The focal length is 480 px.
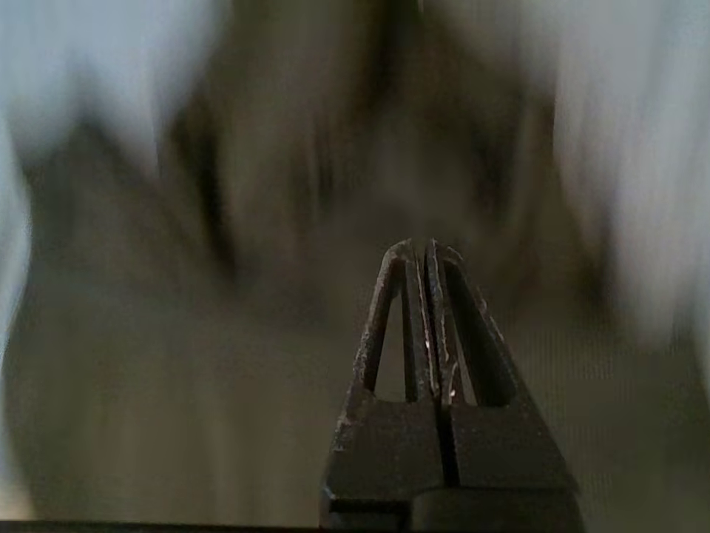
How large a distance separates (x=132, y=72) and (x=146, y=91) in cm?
1.7

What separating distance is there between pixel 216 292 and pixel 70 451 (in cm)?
17.0

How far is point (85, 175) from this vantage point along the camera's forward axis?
0.996ft

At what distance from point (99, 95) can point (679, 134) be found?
0.327m

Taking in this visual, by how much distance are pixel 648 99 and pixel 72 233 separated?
1.115 ft

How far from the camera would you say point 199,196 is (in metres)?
0.285

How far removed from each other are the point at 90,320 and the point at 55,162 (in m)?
0.104

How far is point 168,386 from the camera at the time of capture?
0.994ft

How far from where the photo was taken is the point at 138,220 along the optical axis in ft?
0.966

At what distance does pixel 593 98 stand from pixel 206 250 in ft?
0.741

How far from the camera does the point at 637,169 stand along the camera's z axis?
0.222 meters

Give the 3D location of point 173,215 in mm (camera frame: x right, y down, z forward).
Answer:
(-108, -31, 289)

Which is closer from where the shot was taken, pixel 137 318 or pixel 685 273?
pixel 685 273

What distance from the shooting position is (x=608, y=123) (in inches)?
8.84

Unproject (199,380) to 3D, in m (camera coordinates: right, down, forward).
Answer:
(-0.095, 0.070, 0.296)

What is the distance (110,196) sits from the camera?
29.9cm

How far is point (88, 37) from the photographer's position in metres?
0.307

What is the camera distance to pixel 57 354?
0.330m

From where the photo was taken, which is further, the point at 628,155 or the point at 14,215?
the point at 14,215

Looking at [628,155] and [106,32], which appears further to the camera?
[106,32]

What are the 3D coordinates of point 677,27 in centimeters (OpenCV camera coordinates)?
(15.1, -11.2, 21.2)
